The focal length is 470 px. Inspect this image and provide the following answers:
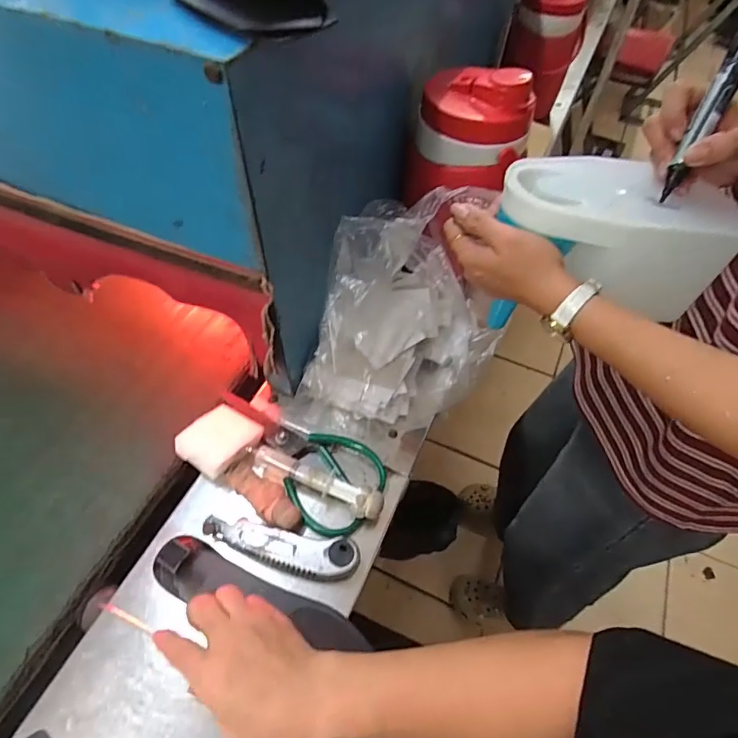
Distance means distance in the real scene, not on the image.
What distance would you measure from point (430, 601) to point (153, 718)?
91.2cm

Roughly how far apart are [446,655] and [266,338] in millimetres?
299

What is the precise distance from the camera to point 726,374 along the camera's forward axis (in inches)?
11.77

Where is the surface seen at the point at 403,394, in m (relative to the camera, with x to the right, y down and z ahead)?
(0.039, 0.029, 0.533)

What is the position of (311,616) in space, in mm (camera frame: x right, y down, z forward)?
(-51, 216, 412)

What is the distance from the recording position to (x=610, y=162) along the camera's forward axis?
1.337 ft

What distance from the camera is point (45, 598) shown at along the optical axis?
0.441 metres

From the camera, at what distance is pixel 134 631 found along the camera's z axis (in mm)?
406

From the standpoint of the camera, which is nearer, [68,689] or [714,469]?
[68,689]

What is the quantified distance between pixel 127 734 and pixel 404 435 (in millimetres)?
349

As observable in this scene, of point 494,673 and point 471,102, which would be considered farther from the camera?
point 471,102

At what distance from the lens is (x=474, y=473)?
1.531 m

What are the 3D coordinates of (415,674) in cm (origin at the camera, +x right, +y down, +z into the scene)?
(3.3, 21.8, 33.6)

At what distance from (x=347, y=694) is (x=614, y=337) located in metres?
0.319

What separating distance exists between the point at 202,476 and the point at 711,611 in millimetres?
1382

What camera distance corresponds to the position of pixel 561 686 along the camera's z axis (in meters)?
0.316

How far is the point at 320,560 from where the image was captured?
42.5 cm

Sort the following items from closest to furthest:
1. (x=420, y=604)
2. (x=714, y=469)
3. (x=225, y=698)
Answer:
(x=225, y=698)
(x=714, y=469)
(x=420, y=604)

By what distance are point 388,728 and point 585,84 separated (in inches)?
82.57

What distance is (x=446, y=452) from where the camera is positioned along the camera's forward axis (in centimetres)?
157.7

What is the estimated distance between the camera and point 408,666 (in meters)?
0.340

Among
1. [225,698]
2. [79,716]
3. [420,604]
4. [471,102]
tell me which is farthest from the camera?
[420,604]
